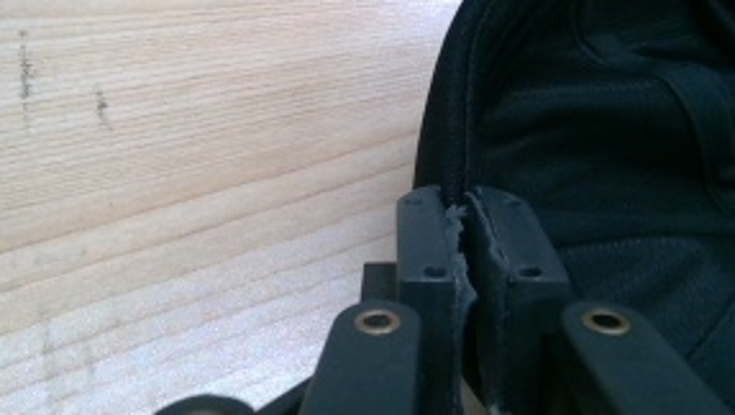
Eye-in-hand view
pixel (713, 108) camera depth - 157 millimetres
pixel (626, 11) z-depth - 165 millimetres
straight-line distance pixel (372, 55) to pixel (713, 108) - 109 millimetres
pixel (405, 60)–pixel (93, 14) distance - 107 millimetres
pixel (29, 80) depth beyond pixel (98, 324) - 34 millimetres
